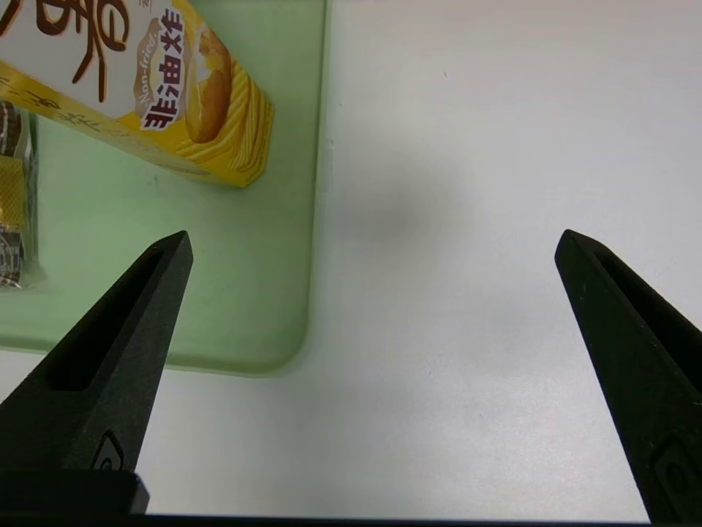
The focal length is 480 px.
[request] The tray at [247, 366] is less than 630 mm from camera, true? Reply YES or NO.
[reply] YES
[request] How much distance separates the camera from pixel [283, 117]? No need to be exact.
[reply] 286 mm
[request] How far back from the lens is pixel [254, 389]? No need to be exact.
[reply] 285 mm
